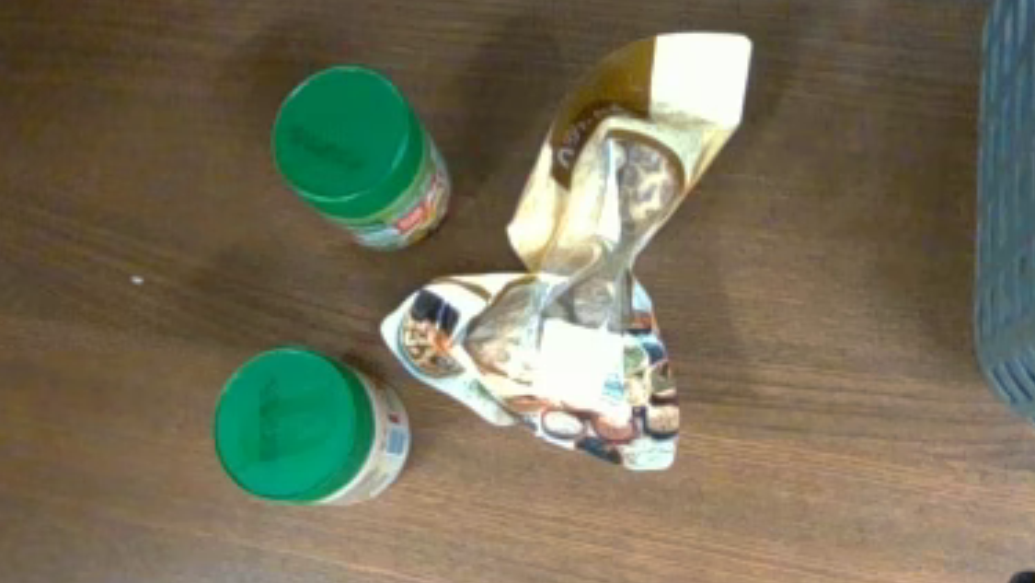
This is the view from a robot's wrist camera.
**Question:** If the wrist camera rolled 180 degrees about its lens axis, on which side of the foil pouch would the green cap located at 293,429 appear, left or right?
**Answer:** Right

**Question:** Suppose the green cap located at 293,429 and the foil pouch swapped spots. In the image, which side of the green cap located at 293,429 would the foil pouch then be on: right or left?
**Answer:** Left

